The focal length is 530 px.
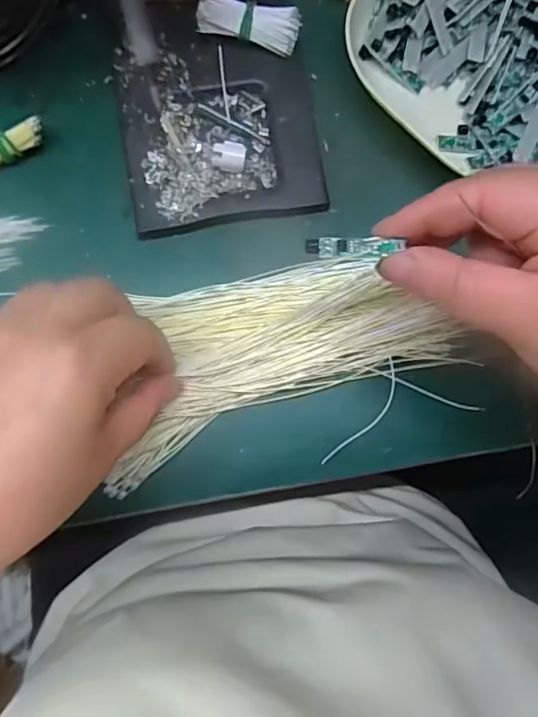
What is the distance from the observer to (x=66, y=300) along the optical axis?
0.204 m

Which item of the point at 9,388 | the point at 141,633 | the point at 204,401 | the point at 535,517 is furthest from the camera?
the point at 535,517

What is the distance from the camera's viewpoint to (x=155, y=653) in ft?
0.696

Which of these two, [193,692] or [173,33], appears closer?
[193,692]

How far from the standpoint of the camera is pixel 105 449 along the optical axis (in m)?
0.203

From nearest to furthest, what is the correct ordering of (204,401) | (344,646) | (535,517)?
(344,646) → (204,401) → (535,517)

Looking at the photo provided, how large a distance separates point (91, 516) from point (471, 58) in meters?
0.302

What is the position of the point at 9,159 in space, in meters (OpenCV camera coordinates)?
(-0.134, -0.103, 0.272)

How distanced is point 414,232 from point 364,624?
0.149m

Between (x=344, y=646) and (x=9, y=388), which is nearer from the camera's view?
(x=9, y=388)

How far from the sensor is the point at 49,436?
0.590 ft

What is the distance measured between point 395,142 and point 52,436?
225 millimetres

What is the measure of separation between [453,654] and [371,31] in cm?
28.8

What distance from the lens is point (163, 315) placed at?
26.8 centimetres

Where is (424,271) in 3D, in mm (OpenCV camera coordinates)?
(54, -30, 185)

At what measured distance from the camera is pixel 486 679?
18.0 cm

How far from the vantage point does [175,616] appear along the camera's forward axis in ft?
0.761

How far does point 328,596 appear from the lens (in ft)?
0.747

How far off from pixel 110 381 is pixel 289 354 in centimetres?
9.9

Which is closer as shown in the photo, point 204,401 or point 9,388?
point 9,388

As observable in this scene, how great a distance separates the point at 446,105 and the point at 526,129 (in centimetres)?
4.3

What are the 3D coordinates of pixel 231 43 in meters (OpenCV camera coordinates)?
(-0.020, -0.163, 0.272)

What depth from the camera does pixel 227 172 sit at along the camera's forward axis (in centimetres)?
27.5
